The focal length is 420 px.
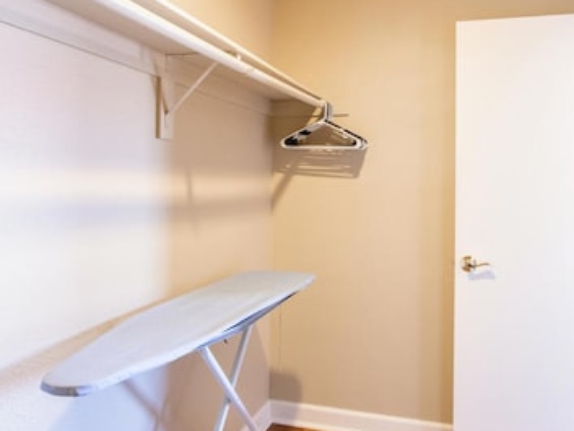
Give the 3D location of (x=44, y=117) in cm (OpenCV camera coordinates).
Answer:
(-61, -26, 110)

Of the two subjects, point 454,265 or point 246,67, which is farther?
point 454,265

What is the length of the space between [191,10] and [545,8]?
175cm

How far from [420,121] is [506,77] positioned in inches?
18.8

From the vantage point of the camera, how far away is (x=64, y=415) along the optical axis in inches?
48.7

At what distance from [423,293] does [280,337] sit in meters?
0.88

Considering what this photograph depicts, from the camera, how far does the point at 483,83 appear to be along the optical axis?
1.94 metres

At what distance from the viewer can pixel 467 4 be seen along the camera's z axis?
2047 mm

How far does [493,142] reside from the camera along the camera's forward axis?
1.95 m

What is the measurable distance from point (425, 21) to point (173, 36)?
1.63 m

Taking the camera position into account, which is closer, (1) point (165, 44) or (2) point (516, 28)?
(1) point (165, 44)

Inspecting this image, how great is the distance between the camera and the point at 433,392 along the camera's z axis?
2.27m

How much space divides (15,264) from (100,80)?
55 centimetres

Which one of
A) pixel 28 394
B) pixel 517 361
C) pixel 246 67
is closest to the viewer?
pixel 28 394

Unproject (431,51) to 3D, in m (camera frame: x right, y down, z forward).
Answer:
(0.80, -0.91, 2.14)

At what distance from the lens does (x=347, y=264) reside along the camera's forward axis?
7.81 feet

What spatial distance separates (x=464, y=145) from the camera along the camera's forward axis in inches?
78.5

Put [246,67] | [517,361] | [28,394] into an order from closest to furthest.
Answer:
[28,394] < [246,67] < [517,361]

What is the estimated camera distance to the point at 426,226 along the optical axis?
222 centimetres

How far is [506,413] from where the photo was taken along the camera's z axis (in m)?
2.03

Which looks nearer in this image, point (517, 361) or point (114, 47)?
point (114, 47)

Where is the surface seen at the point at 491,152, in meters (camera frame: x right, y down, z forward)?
(1.02, -0.32, 1.96)

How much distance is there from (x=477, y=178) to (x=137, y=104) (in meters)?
1.57
